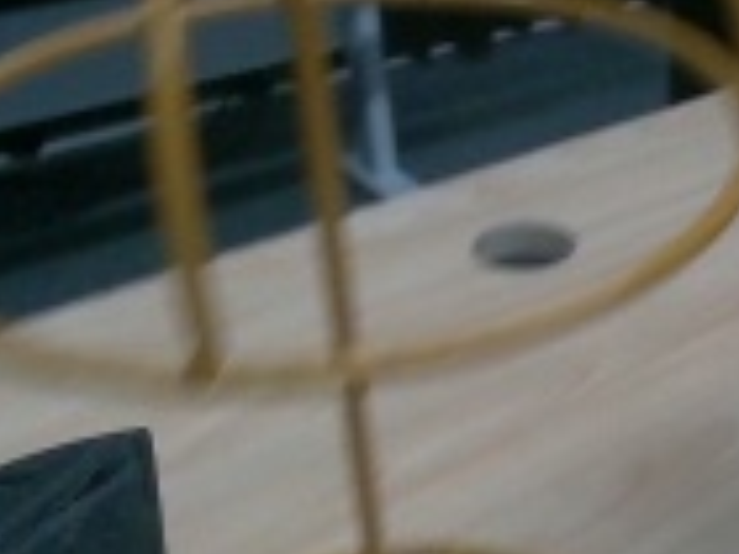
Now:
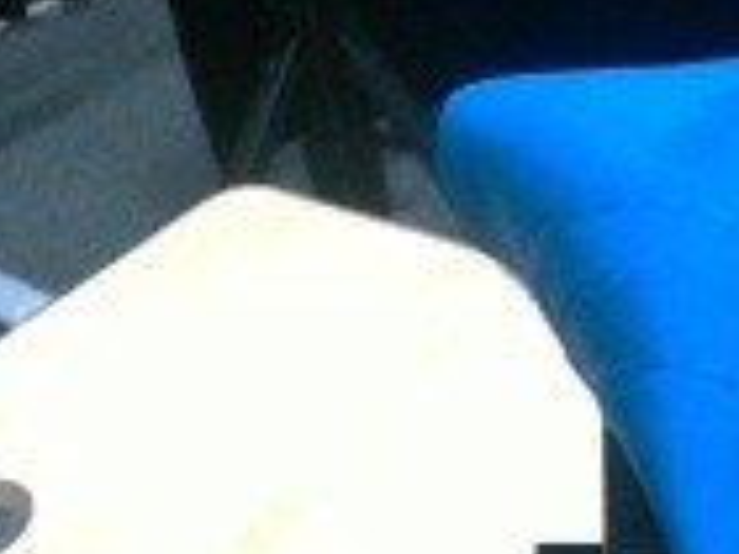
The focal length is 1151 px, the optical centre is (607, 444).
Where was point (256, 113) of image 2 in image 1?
hidden
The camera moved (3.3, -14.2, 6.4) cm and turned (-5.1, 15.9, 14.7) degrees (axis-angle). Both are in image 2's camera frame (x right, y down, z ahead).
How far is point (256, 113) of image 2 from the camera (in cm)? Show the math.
Match in image 1: hidden, so can't triangulate
Depth by eye: about 153.5 cm
